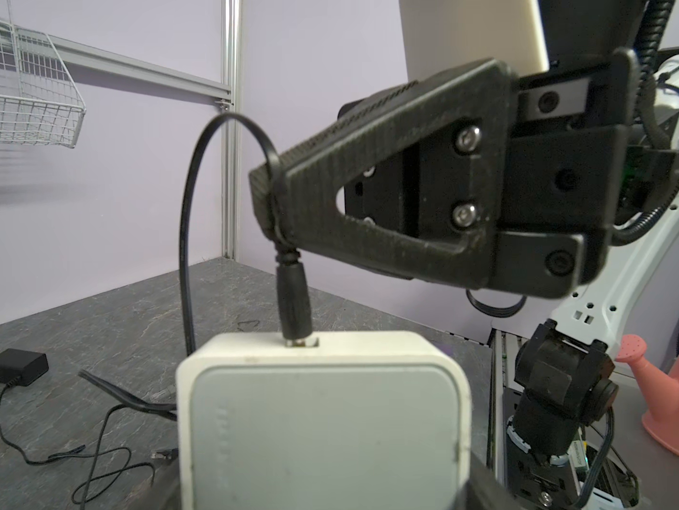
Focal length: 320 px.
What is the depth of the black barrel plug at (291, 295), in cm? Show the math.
Actual span: about 2.1 cm
Edges: (286, 251), (298, 340)
Span in pixels = sqrt((298 - 286)^2 + (340 - 251)^2) = 90 px
Depth = focal length * actual span / span in pixels = 320 * 2.1 / 90 = 7.5 cm
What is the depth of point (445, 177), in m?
0.104
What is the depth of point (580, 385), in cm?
32.8
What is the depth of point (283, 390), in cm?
7.5
